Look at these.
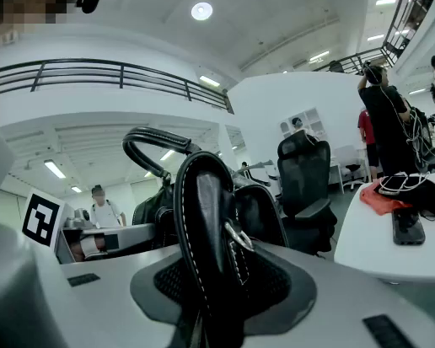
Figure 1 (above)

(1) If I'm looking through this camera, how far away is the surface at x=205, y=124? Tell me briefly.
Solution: 2.83 meters, roughly.
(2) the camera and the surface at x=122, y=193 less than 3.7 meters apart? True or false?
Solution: false
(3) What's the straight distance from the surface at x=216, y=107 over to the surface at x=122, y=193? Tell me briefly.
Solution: About 5.27 meters apart.
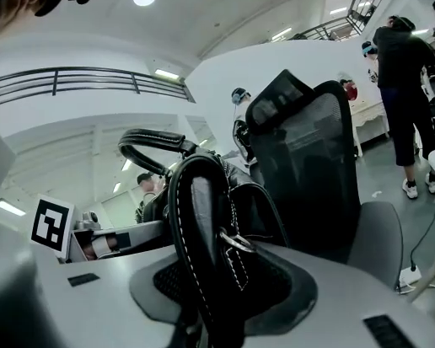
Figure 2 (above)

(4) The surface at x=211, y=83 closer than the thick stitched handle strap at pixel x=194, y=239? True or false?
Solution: false
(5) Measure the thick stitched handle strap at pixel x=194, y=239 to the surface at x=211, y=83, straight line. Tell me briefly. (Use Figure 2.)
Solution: approx 3.40 meters
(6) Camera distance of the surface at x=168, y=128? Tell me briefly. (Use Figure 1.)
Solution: Close to 2.83 meters.
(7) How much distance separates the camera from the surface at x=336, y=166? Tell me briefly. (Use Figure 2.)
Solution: It's 0.32 meters away.
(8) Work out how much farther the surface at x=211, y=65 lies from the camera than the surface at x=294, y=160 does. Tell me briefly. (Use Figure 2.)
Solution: 2.07 meters behind.
